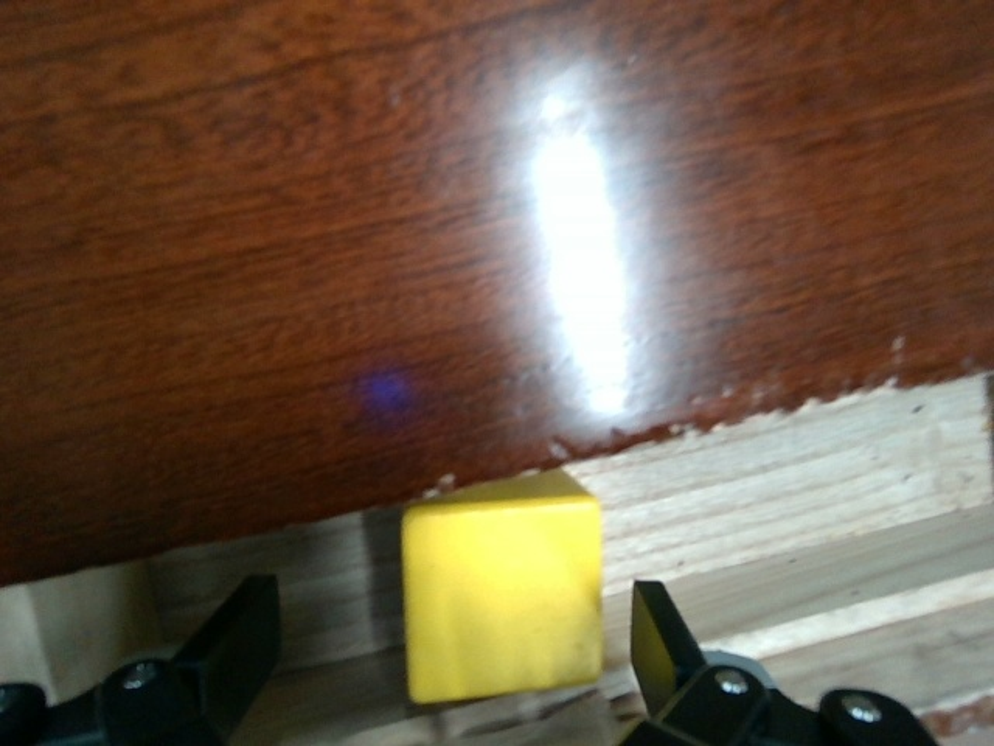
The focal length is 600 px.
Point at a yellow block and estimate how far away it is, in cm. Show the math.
Location: (502, 555)
Edges: (404, 590), (599, 581)
Span in the image = √((599 - 404)² + (590 - 581)²) = 195 px
True span ≈ 4.7 cm
Depth = focal length · true span / span in the image = 600 · 4.7 / 195 = 14.5 cm
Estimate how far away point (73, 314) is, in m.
0.096
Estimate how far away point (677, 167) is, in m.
0.107
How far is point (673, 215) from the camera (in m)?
0.108
